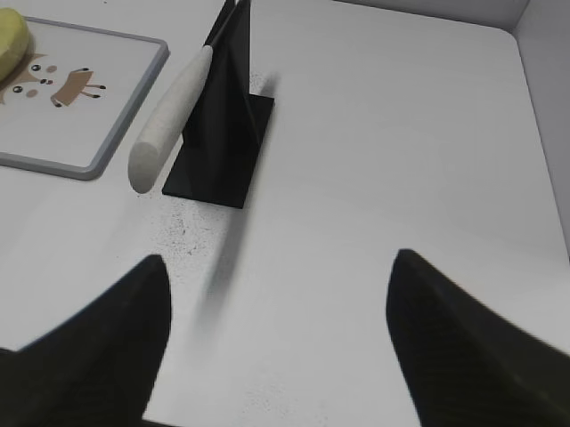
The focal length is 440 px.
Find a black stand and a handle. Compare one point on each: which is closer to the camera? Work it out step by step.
Black stand: pixel (224, 131), depth ≈ 40.8 cm
Handle: pixel (151, 150), depth ≈ 25.8 cm
Comparison: 25.8 < 40.8
Closer: handle
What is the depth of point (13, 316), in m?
0.340
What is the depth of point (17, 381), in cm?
6.6
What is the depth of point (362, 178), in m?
0.451
